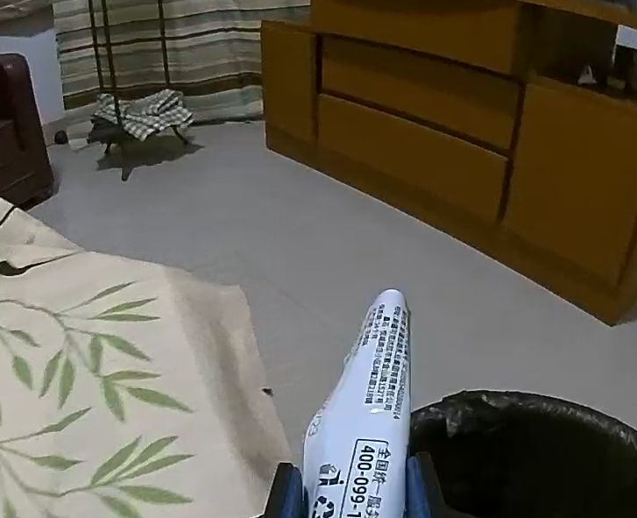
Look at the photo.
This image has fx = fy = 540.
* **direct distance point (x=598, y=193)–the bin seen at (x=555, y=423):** 866 millimetres
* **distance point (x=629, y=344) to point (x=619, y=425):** 923 millimetres
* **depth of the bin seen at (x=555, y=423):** 309 millimetres
